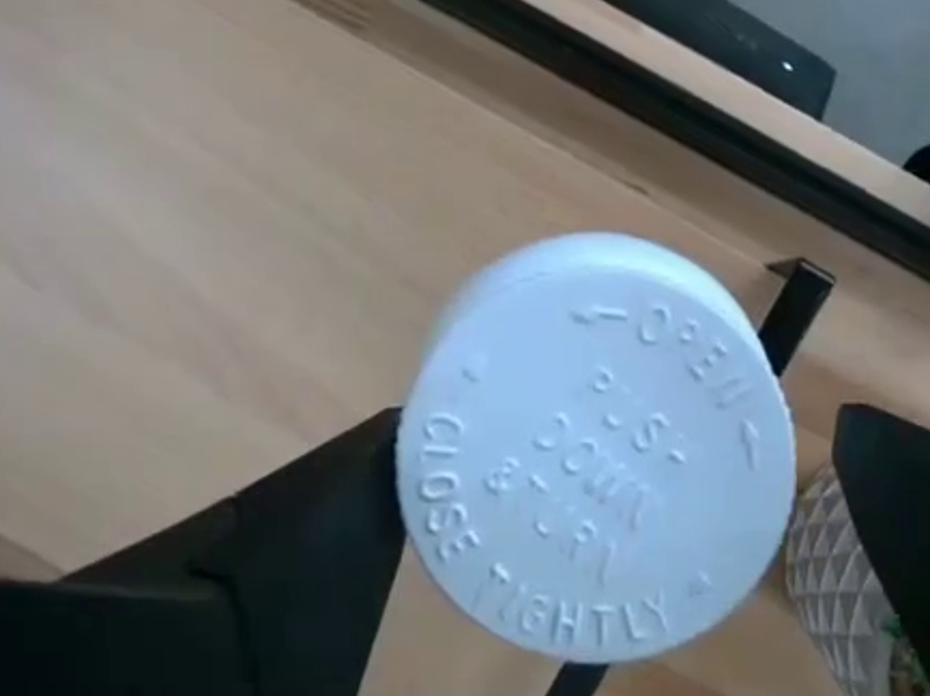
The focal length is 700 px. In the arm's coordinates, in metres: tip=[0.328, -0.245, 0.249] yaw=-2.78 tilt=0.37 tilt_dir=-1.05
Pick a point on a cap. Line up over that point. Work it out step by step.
Cap: at (598, 443)
Spot straight below the gripper: (636, 433)
Offset right in the picture: about -0.006 m
Offset up in the picture: about 0.002 m
Picture right, in the arm's axes = (cos(yaw), sin(yaw)) = (cos(-2.78), sin(-2.78)) = (-0.935, -0.354)
Picture up, in the arm's axes = (-sin(yaw), cos(yaw)) = (0.354, -0.935)
Move = offset right * picture right + offset up * picture up = -0.006 * (-0.935, -0.354) + 0.002 * (0.354, -0.935) = (0.006, 0.000) m
Target = tip + move = (0.328, -0.245) + (0.006, 0.000) = (0.334, -0.245) m
Distance to move = sqrt(0.006^2 + 0.000^2) = 0.006 m
Lined up to begin with (within 0.02 m)? 0.006 < 0.02, so yes
